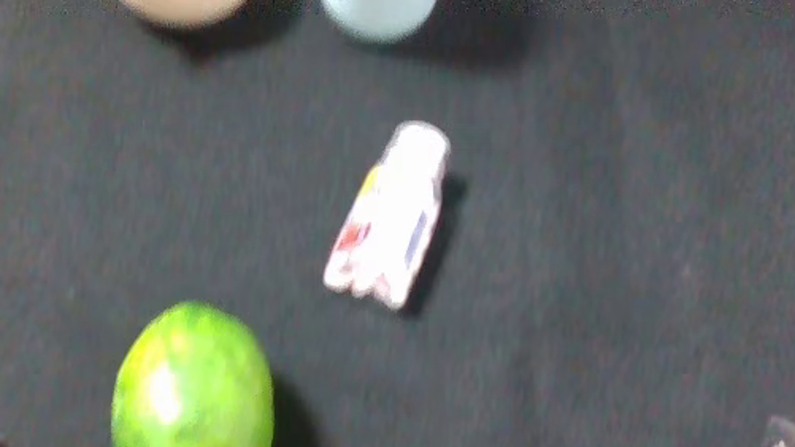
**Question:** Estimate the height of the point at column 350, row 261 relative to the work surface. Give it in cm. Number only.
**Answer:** 2.4

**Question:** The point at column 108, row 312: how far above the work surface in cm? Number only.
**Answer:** 0.0

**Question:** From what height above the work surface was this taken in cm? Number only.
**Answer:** 39.1

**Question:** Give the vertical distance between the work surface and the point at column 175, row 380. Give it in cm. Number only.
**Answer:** 5.8

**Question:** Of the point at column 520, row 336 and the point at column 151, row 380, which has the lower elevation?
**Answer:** point at column 520, row 336

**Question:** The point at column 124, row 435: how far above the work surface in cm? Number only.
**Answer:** 4.6

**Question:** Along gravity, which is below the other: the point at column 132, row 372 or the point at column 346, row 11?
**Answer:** point at column 346, row 11

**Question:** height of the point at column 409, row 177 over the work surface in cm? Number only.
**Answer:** 3.3

